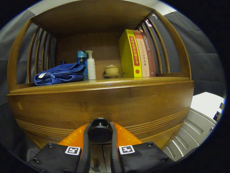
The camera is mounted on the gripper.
Question: What is the direct line distance between the brown wooden drawer at (98, 105) and the countertop at (98, 83)? Tell me briefly.
Answer: About 45mm apart.

Question: The folded blue towel at (59, 74) — depth? Tell me briefly.
Answer: Somewhere near 221mm.

Question: I want to know how far the folded blue towel at (59, 74) is from the spot at pixel (79, 92). Tell me briefly.
Answer: About 148mm apart.

Question: please estimate depth for the brown wooden drawer at (98, 105)
Tell me briefly.
Answer: Depth: 145mm.

Question: Given the spot at pixel (83, 38) and the countertop at (98, 83), return the one farther from the camera. Answer in a sentence.
Answer: The spot at pixel (83, 38) is further away.

